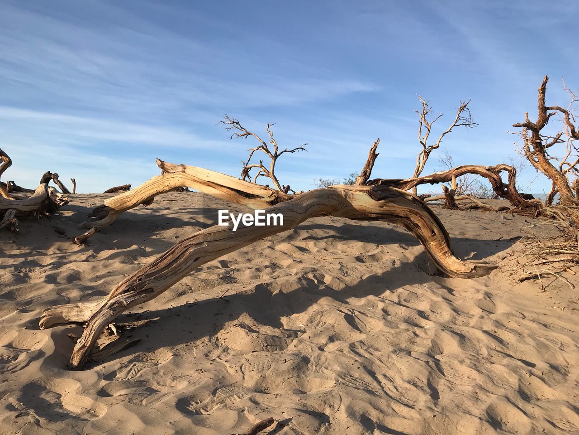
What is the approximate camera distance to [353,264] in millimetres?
5438

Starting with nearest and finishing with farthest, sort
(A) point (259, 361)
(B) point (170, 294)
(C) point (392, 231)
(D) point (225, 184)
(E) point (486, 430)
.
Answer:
(E) point (486, 430) → (A) point (259, 361) → (B) point (170, 294) → (D) point (225, 184) → (C) point (392, 231)

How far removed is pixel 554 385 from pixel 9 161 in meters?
7.50

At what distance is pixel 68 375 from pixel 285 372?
157cm

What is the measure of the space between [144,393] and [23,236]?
4371mm

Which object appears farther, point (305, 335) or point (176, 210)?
point (176, 210)

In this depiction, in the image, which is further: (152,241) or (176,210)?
(176,210)

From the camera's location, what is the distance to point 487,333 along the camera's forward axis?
3852mm

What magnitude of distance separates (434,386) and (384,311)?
1.26 metres

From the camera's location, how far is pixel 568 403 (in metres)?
2.89

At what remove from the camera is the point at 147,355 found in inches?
136

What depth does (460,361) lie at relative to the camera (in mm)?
3352

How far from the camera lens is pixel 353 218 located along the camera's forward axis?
5285 millimetres

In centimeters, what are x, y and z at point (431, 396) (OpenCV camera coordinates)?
(96, 121, 289)

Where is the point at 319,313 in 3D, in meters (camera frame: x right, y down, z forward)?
(0.28, 0.92, 4.09)

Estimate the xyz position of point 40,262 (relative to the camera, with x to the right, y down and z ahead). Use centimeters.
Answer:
(-316, 57, 540)

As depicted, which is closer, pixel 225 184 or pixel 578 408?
pixel 578 408

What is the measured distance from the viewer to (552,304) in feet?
14.7

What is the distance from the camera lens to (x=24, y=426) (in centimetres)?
245

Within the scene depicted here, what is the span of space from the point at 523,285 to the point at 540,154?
1.71 m

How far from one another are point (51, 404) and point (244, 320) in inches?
64.3

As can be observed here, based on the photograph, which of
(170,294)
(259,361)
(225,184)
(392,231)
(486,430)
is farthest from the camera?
(392,231)

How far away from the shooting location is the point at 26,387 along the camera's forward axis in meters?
2.93
